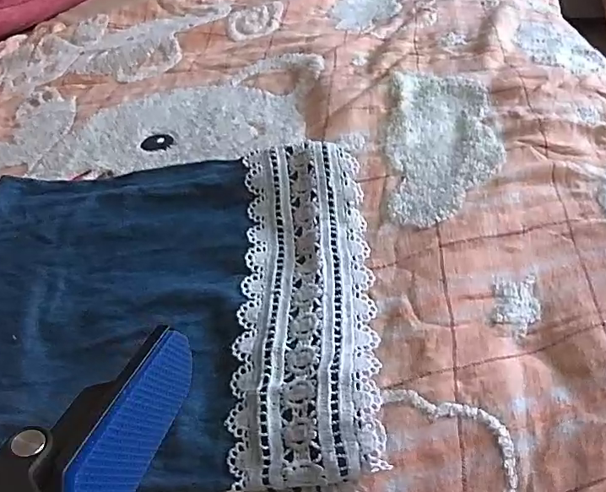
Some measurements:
Query: What's the distance from my viewpoint to the surface at 479,112?
Result: 36.0cm
Query: Distance of the surface at 117,197 from the lens?
Result: 34.0cm
Query: Which is farther out, the surface at 86,289 or the surface at 412,28?
Result: the surface at 412,28
Query: How far is the surface at 479,112 away from the surface at 460,405?
Result: 23.2cm
Query: Give me the depth of the surface at 460,405.
Result: 21.7cm
